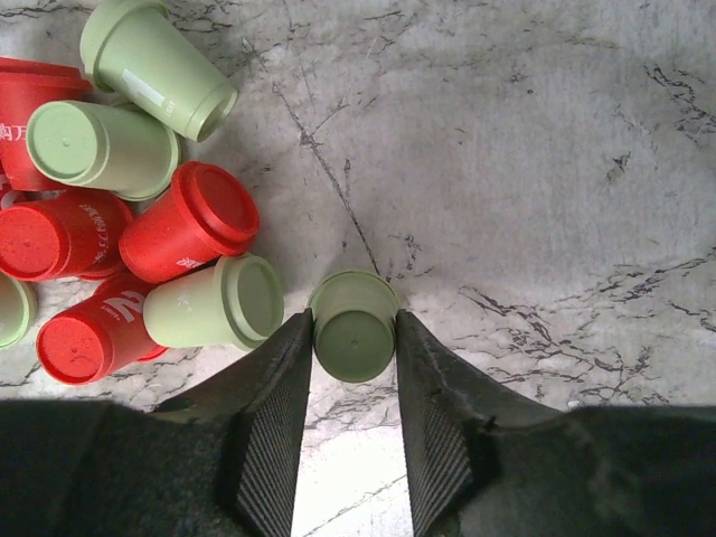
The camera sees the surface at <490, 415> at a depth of 6.6 cm.
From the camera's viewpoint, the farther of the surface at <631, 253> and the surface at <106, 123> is the surface at <631, 253>.
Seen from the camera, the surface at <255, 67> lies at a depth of 16.6 cm.
